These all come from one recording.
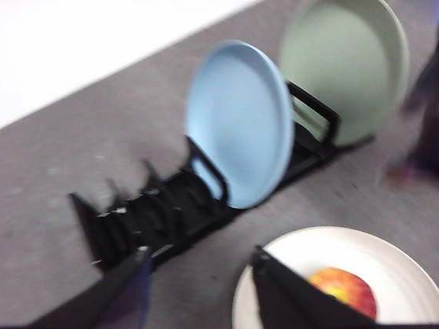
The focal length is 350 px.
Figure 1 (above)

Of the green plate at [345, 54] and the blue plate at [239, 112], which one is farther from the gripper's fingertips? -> the green plate
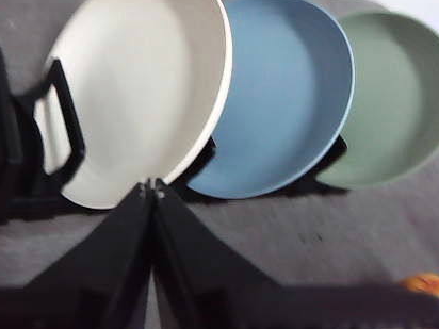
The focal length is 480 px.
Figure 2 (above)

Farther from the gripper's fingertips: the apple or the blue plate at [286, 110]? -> the apple
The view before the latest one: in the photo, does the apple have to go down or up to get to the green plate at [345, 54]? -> up
